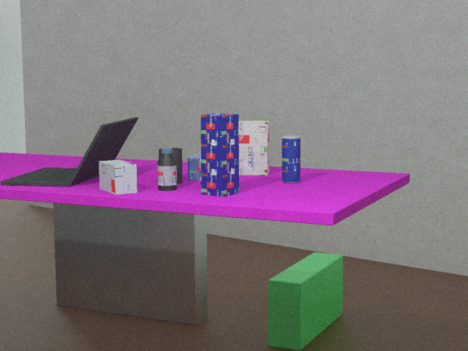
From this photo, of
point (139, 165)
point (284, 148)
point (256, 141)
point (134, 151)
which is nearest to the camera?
point (284, 148)

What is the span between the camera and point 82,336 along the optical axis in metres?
4.005

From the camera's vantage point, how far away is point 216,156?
223.9cm

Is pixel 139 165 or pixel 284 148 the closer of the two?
pixel 284 148

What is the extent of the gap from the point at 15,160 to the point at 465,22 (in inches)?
113.41

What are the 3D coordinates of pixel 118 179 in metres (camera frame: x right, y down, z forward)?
(-0.305, 0.011, 2.286)

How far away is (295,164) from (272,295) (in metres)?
1.460

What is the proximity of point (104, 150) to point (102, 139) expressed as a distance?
0.091 m

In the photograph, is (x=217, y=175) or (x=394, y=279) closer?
(x=217, y=175)

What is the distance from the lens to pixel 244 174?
2645 mm

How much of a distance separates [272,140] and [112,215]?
1.829 m

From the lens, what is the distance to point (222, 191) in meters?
2.239

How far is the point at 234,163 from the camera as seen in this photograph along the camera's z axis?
2269 millimetres

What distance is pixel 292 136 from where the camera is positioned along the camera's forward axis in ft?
8.097

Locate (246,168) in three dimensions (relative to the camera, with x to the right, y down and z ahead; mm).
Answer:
(39, -21, 2641)

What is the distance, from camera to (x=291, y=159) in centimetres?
245.2

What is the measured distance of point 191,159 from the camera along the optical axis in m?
2.532
